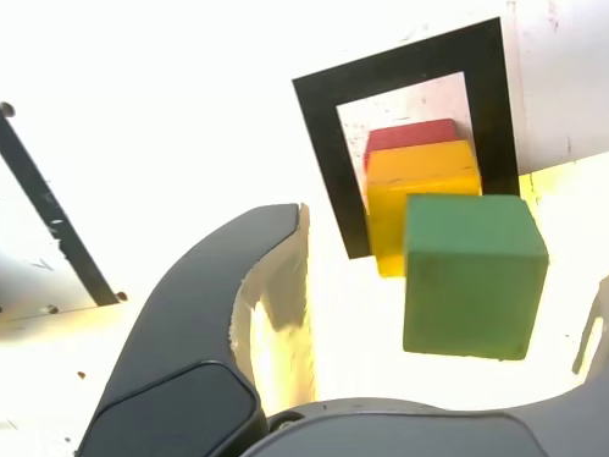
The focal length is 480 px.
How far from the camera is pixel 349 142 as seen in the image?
0.25 m

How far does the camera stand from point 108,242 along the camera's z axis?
0.31 m

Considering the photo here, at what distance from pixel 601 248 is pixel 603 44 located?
0.10 meters

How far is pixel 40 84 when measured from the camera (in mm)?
268

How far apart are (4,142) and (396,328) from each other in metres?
0.27

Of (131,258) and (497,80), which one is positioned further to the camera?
(131,258)

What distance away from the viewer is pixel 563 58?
21.3 cm

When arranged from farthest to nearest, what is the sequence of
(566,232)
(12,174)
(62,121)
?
(12,174)
(62,121)
(566,232)

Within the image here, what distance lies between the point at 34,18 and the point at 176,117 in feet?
0.28

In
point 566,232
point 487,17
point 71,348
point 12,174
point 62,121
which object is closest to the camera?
point 487,17

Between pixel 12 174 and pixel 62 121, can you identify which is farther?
pixel 12 174

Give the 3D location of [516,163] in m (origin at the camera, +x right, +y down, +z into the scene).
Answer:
(0.106, -0.032, 0.238)

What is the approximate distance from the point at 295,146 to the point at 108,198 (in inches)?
4.96

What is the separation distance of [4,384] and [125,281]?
0.636ft

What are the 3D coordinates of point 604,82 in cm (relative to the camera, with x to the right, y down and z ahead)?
(13.4, -6.5, 21.4)

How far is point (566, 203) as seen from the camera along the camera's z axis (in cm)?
24.2

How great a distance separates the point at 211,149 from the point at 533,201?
0.17 meters

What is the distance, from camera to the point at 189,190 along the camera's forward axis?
11.06 inches

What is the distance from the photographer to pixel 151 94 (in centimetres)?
25.8

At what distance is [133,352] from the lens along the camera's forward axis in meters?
0.08

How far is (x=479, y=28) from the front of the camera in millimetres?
214

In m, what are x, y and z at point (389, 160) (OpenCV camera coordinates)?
(0.035, -0.027, 0.196)

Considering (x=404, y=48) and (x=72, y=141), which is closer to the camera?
(x=404, y=48)
